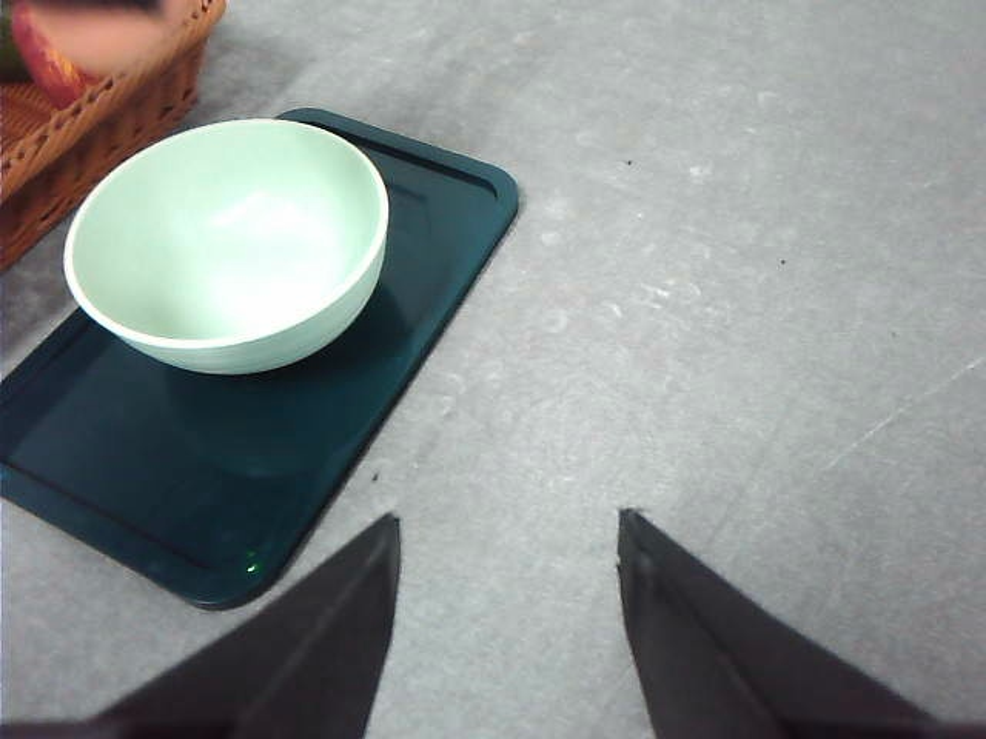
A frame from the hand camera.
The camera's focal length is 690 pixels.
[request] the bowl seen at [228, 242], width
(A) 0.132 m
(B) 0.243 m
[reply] A
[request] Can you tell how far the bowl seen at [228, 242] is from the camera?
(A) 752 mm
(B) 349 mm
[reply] B
